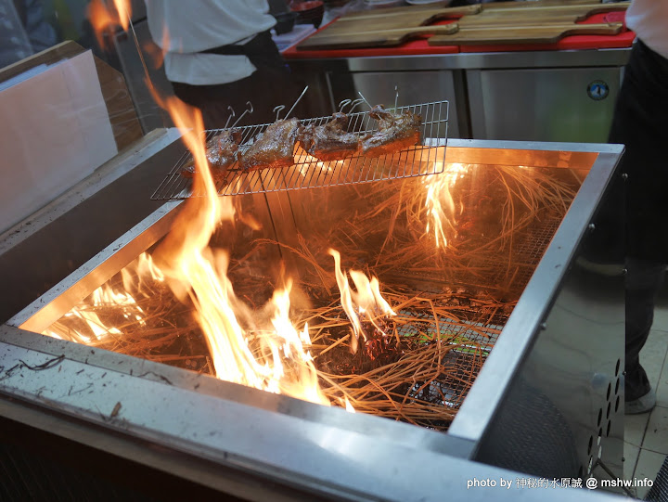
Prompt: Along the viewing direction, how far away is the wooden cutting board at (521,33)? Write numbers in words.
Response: Three hundred nine centimetres

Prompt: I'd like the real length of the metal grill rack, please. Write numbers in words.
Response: Seventy-eight centimetres

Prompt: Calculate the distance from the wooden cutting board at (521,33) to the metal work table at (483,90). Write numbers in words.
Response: Twenty-five centimetres

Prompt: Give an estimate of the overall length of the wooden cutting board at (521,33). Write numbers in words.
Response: Sixty-six centimetres

